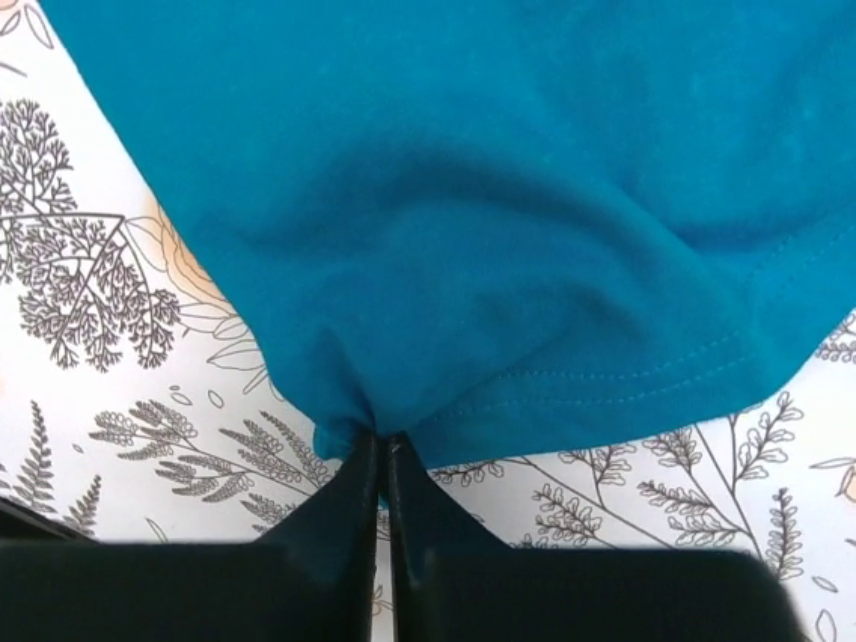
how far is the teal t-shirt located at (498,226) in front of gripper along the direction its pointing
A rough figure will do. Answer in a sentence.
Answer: The gripper's remaining advance to be level with the teal t-shirt located at (498,226) is 1 in.
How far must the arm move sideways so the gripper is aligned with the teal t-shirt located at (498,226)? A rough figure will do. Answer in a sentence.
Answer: In the left-right direction, the teal t-shirt located at (498,226) is displaced from the claw by 1 in right.
